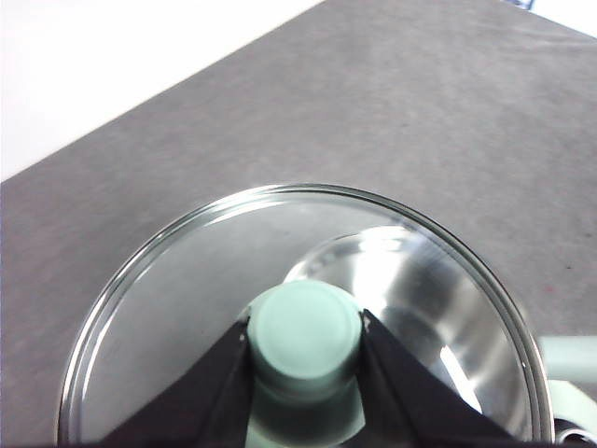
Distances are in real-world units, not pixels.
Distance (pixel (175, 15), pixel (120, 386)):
53 cm
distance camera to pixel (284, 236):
18 cm
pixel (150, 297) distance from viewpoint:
16 cm
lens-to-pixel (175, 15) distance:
55 cm
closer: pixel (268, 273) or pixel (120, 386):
Pixel (120, 386)
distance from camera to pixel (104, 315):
15 cm
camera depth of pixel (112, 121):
57 cm
